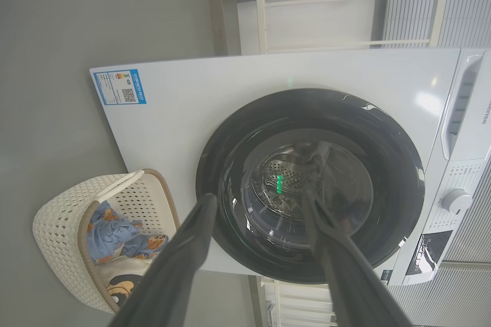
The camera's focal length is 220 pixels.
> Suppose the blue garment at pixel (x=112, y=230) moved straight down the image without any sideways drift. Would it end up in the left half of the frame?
yes
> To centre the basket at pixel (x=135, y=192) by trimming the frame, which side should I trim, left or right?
right
